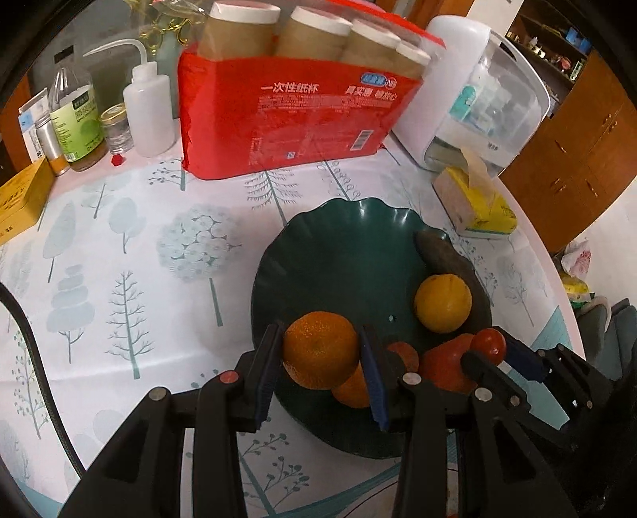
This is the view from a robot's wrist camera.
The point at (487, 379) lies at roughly 11.2 cm from the camera.
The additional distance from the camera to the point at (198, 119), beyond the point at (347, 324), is 4.9 cm.
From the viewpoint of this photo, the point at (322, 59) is 15.4 cm away.
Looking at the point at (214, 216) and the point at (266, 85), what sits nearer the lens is the point at (266, 85).
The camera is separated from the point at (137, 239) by 19.3 cm.
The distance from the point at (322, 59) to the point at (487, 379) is 27.1 cm.
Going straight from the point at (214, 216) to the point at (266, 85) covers 13.5 cm.
